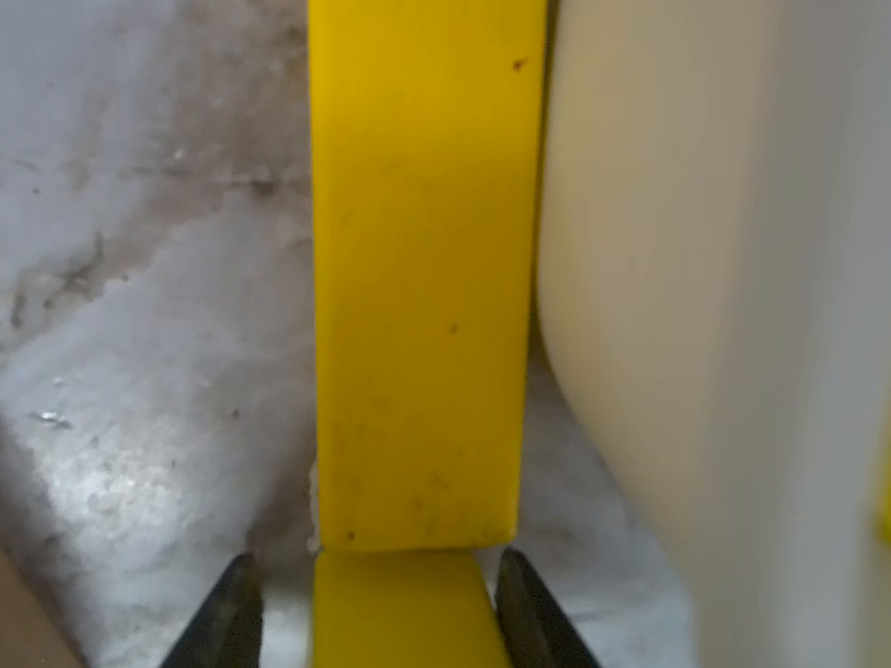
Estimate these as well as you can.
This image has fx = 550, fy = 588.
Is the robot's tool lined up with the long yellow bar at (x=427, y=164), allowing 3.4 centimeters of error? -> no
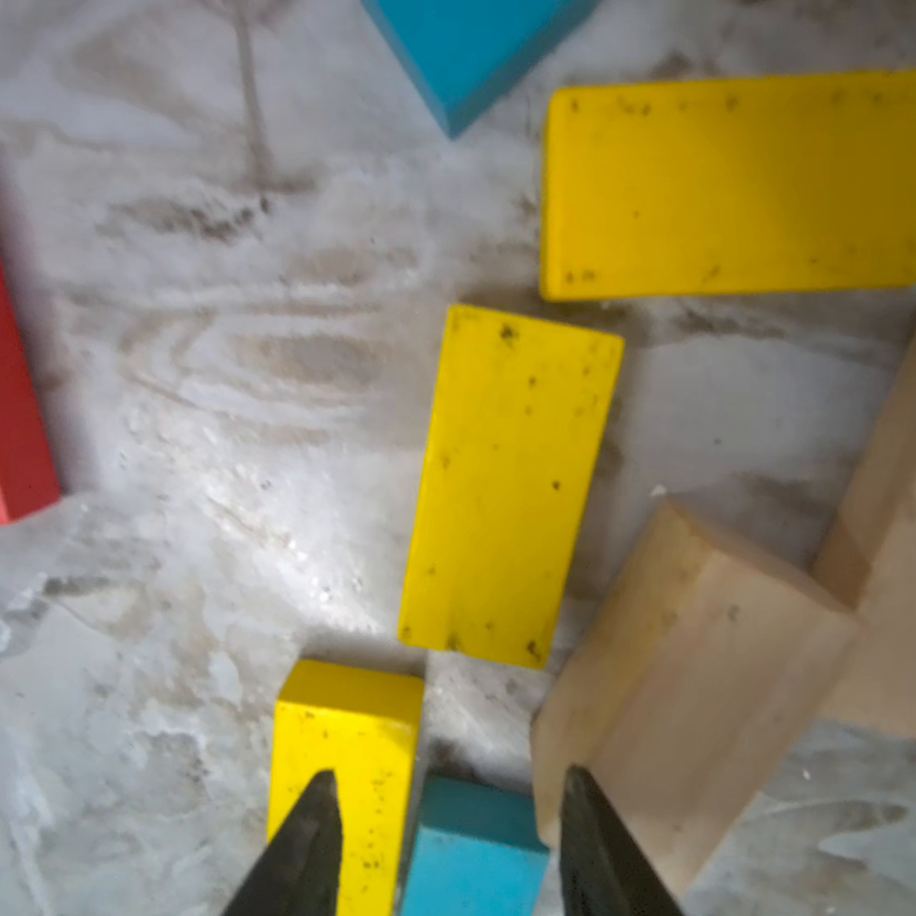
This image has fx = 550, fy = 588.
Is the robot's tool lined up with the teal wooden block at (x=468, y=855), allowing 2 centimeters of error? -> no
